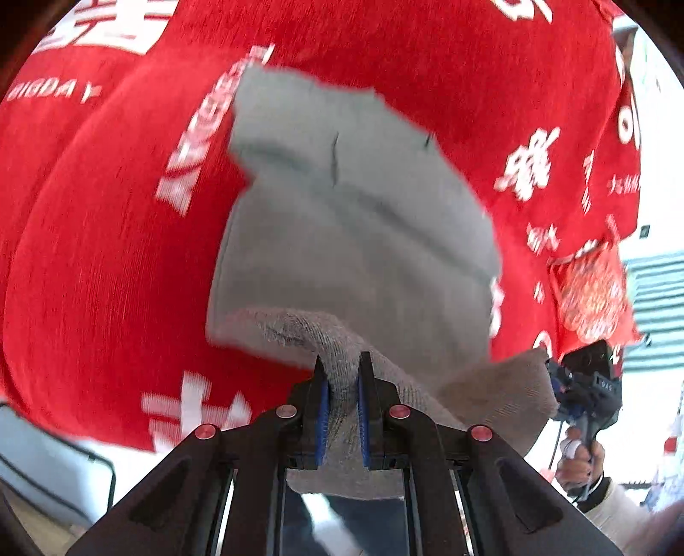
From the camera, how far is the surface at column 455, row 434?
6.8 cm.
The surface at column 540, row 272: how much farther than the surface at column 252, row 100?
51.1 cm.
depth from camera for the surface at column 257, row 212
22.1 cm.
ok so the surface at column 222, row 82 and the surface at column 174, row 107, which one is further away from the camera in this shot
The surface at column 222, row 82.
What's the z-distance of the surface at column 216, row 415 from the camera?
19.1 cm.
